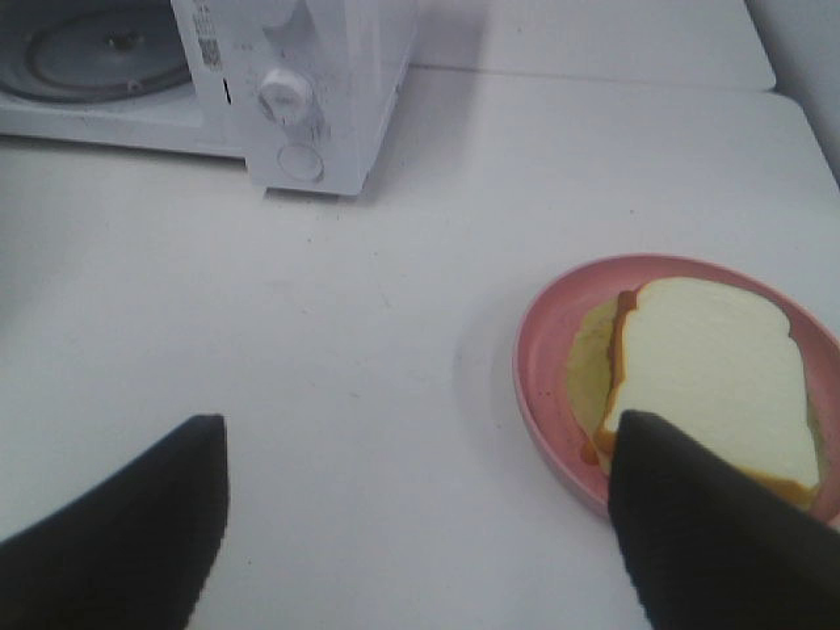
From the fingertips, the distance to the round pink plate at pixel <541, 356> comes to 31.5 cm.
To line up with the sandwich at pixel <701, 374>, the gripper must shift right.
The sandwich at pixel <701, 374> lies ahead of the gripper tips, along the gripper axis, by 22.1 cm.
